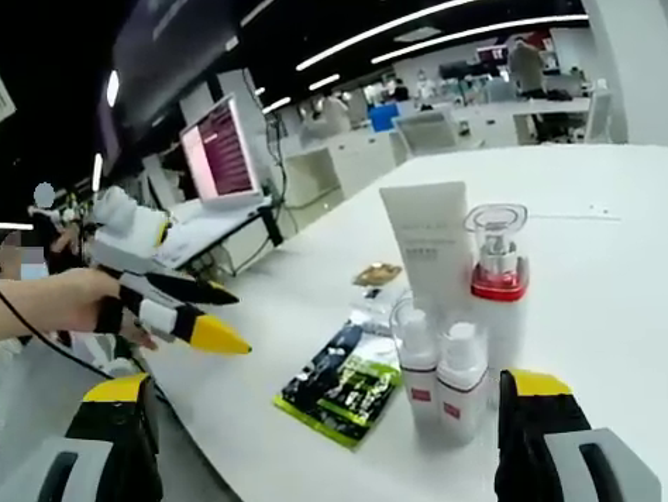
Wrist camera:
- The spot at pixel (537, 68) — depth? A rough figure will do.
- approximately 2.61 metres
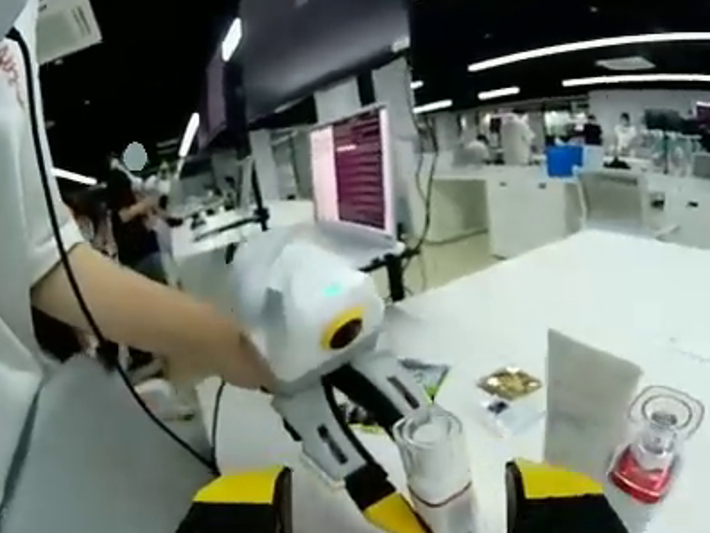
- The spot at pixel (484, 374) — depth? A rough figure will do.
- approximately 0.47 metres
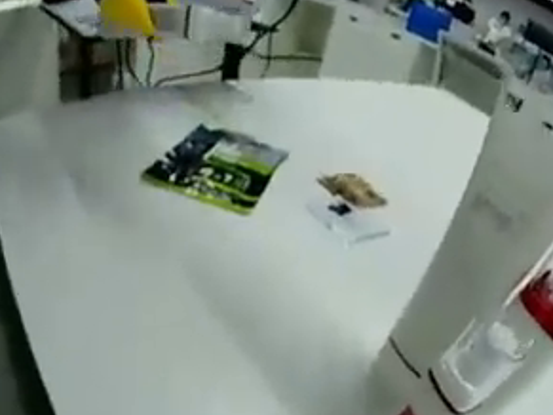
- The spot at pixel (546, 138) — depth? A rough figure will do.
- approximately 0.16 metres
